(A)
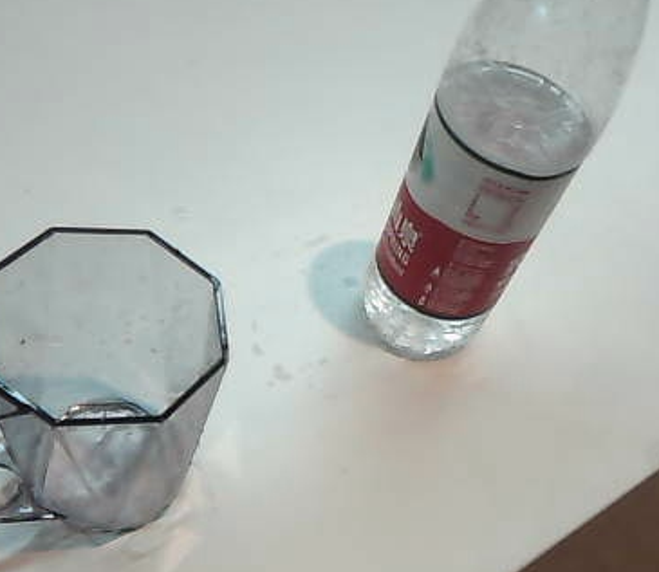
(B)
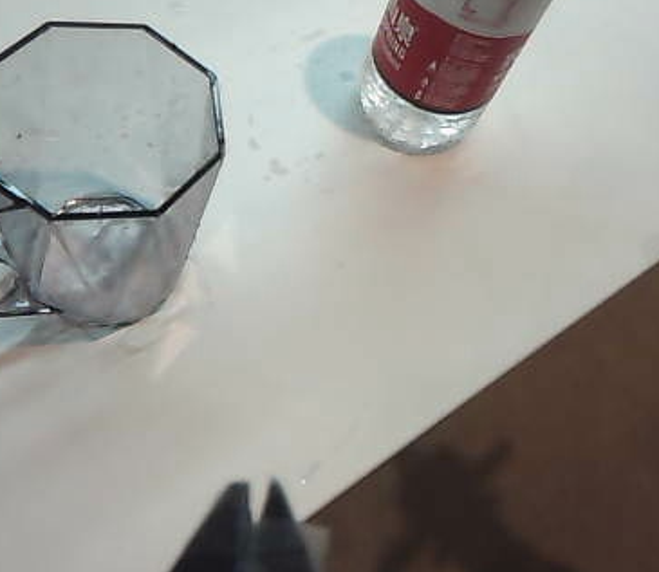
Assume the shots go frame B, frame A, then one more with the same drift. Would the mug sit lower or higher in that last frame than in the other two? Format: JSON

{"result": "lower"}

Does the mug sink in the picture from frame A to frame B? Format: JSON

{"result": "no"}

